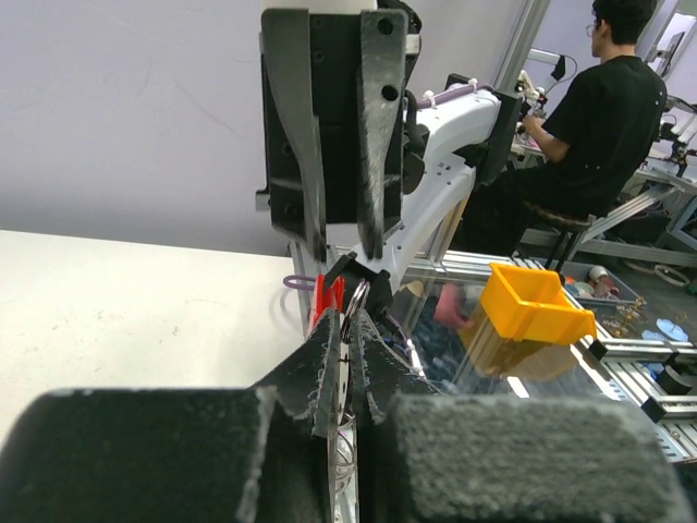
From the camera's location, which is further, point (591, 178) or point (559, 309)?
point (591, 178)

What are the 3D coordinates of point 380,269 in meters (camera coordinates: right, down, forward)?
(0.036, 0.004, 0.488)

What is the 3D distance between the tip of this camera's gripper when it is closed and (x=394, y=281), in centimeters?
34.9

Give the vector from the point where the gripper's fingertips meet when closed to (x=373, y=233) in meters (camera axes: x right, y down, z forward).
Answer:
(0.009, -0.030, 0.009)

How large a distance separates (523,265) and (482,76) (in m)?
0.432

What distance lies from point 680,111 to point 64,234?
3245 millimetres

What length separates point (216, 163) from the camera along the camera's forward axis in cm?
68.3

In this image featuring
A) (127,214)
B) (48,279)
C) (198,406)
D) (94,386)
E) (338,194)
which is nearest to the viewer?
(198,406)

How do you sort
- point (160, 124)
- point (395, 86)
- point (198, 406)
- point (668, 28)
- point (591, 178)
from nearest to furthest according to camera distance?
point (198, 406) → point (395, 86) → point (160, 124) → point (591, 178) → point (668, 28)

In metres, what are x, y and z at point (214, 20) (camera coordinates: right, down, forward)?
(-0.181, -0.330, 0.568)

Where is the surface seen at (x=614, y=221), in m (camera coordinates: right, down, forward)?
(1.623, -0.269, 2.584)

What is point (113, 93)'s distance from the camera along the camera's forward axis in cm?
59.7

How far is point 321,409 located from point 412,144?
320 millimetres

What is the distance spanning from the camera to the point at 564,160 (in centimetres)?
169.7

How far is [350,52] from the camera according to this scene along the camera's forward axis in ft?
0.670

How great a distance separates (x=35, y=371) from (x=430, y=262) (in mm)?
658

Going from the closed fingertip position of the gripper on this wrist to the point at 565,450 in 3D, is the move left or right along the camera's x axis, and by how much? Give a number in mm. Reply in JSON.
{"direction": "right", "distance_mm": 16}

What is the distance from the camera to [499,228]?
6.609 feet

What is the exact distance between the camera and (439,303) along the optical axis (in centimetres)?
75.0

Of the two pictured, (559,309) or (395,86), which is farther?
(559,309)

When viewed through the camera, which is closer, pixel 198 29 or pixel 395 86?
pixel 395 86

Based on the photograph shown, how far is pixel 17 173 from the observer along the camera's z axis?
0.636m

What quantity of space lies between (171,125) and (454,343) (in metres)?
0.544

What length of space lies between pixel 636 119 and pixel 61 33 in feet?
5.855

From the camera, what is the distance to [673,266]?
122.38 inches

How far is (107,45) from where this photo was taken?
562mm

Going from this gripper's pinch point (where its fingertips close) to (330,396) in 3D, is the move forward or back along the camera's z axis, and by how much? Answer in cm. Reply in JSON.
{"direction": "back", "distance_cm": 7.2}
